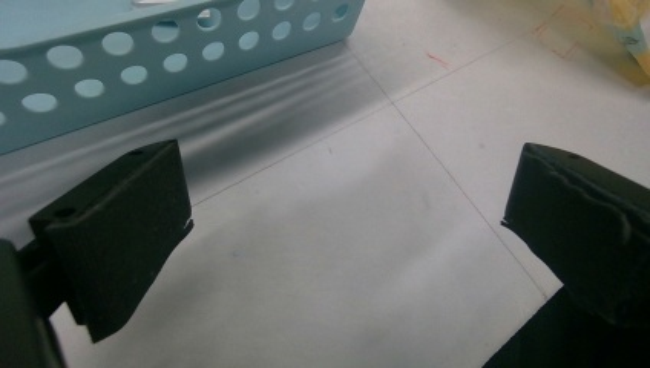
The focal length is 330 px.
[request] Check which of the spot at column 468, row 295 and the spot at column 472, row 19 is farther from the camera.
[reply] spot at column 472, row 19
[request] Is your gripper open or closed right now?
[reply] My gripper is open, with its two black fingers spread apart.
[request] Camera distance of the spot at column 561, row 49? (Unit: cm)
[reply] 20.3
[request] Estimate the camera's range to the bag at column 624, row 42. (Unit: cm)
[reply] 19.9
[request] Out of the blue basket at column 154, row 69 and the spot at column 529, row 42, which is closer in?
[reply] blue basket at column 154, row 69
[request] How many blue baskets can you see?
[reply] I can see one blue basket.
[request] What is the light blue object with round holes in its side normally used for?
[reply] It's a basket, normally used for holding and storing things.
